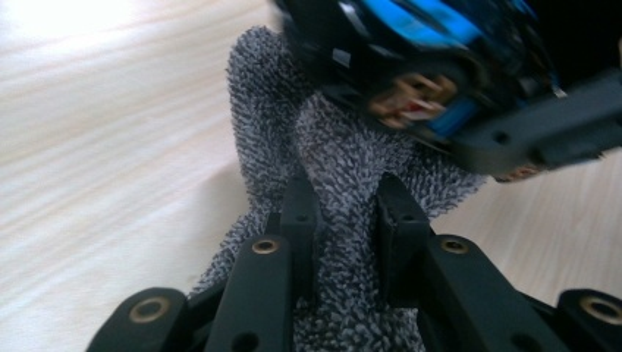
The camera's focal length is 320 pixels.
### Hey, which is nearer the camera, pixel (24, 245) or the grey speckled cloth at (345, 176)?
Should be the grey speckled cloth at (345, 176).

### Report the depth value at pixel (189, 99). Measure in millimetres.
Approximately 174 mm.

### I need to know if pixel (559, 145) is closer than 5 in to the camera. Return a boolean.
true

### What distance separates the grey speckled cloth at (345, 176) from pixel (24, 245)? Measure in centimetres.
Best guess: 12.6 cm.

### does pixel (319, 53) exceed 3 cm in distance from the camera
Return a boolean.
true

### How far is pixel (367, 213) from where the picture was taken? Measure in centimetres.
I'd estimate 8.7 cm.

